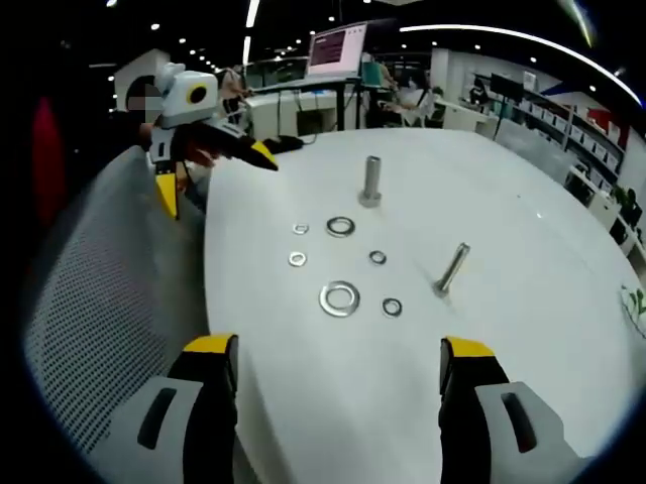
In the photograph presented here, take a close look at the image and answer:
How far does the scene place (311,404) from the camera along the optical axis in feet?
0.397

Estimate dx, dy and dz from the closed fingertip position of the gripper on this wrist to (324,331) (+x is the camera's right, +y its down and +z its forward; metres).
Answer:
(-0.009, 0.007, 0.039)

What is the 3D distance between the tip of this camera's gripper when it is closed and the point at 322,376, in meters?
0.037

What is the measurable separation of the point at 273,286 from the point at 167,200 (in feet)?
0.419

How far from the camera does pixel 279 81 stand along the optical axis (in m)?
3.261

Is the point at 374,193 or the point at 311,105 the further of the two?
the point at 311,105

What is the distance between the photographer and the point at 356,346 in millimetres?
154

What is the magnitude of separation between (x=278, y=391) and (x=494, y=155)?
0.864 metres

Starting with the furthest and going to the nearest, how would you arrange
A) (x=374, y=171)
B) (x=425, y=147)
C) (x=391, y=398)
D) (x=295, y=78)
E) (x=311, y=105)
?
(x=295, y=78) → (x=311, y=105) → (x=425, y=147) → (x=374, y=171) → (x=391, y=398)

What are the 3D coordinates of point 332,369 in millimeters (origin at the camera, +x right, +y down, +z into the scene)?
(1, 91, 141)

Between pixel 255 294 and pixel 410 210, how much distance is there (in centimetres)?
22.5

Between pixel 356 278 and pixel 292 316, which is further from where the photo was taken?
pixel 356 278

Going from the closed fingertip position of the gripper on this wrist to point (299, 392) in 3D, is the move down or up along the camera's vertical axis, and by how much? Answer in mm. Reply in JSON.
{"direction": "down", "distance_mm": 43}

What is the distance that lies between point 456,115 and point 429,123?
1.734 ft

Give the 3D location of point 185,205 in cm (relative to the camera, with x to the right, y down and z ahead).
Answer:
(-21.5, -6.2, 26.0)

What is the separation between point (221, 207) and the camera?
30.2 centimetres

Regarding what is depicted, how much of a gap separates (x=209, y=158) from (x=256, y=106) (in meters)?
2.052

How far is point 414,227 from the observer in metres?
0.255

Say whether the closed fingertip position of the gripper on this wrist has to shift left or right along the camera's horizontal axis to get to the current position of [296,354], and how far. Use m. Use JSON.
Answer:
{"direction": "left", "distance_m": 0.031}

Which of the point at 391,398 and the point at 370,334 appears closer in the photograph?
the point at 391,398

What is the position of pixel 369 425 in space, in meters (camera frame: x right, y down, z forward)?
(0.027, 0.123, 0.108)

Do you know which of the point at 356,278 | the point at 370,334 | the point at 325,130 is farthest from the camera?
the point at 325,130

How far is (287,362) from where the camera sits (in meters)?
0.145

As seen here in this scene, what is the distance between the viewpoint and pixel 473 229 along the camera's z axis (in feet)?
0.829

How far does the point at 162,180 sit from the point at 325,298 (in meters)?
0.185

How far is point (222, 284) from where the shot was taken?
197 millimetres

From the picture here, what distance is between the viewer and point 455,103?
9.830 ft
